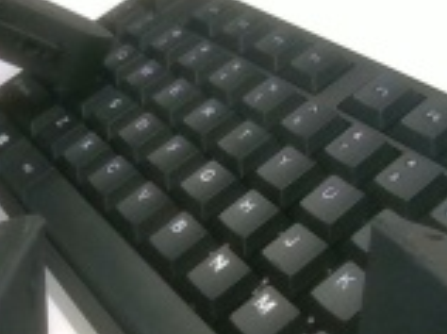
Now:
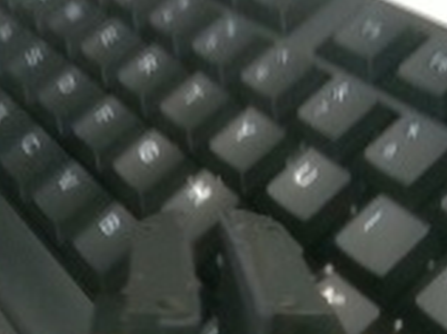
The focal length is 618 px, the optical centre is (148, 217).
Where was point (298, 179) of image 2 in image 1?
[324, 196]
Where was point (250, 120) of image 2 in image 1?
[288, 153]
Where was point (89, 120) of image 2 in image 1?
[160, 151]
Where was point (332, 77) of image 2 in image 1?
[351, 125]
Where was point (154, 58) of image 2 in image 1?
[212, 106]
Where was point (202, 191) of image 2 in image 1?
[250, 203]
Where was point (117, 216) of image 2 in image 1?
[184, 220]
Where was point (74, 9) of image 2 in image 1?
[147, 68]
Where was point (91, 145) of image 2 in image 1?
[162, 169]
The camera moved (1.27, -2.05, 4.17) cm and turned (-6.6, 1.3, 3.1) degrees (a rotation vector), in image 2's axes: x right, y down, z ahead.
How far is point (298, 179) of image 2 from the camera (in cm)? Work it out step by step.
In image 1: (324, 196)
Lens distortion: small
With the camera's turn undone = (324, 196) rotated by (6.6, -1.3, -3.1) degrees = (308, 115)
Disparity in y = 115 − 179 = -64 px
Pixels from centre = 115 − 217 = -102 px
Depth = (focal length × move down − pixels from centre × move ahead) ÷ disparity = (618 × (-2.05) − (-102) × 4.17) ÷ (-64) = (-1266.9 − (-425.34)) ÷ (-64) = -841.56 ÷ (-64) = 13.1 cm
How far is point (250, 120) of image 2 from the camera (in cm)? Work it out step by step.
In image 1: (288, 153)
Lens distortion: small
With the camera's turn undone = (288, 153) rotated by (6.6, -1.3, -3.1) degrees = (270, 73)
Disparity in y = 73 − 120 = -47 px
Pixels from centre = 73 − 217 = -144 px
Depth = (focal length × move down − pixels from centre × move ahead) ÷ disparity = (618 × (-2.05) − (-144) × 4.17) ÷ (-47) = (-1266.9 − (-600.48)) ÷ (-47) = -666.42 ÷ (-47) = 14.2 cm
